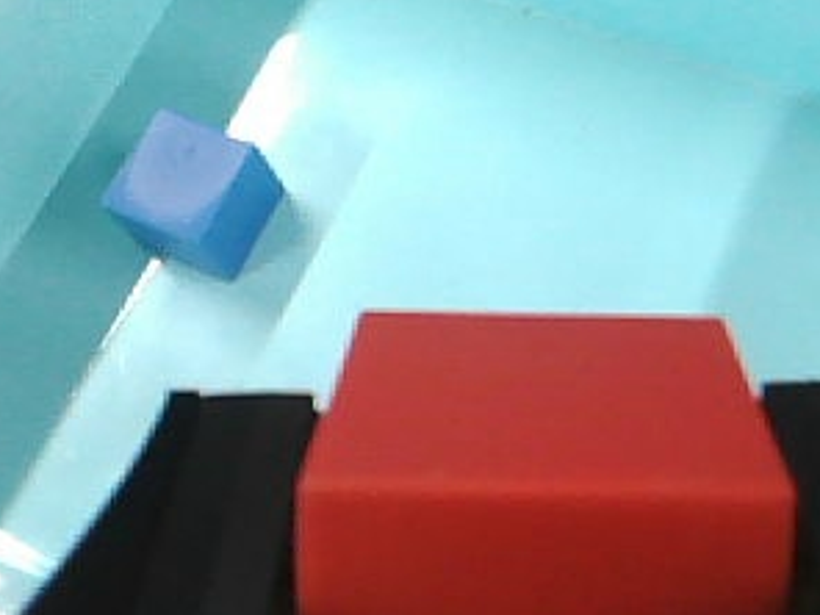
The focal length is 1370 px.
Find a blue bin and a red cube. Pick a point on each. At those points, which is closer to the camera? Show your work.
Blue bin: pixel (552, 62), depth ≈ 44.7 cm
Red cube: pixel (547, 505), depth ≈ 9.4 cm
Compare the depths: 9.4 < 44.7
Answer: red cube
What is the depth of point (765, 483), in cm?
9.6
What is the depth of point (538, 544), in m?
0.09
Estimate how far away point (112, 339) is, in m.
0.41
